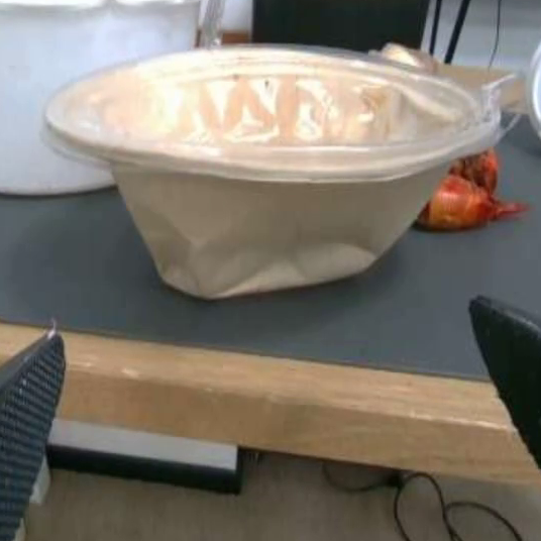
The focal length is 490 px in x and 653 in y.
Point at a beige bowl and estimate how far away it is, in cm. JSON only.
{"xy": [274, 172], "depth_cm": 16.3}
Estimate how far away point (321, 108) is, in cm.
28.3
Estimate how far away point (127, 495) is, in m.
1.13
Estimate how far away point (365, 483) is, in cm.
118.6
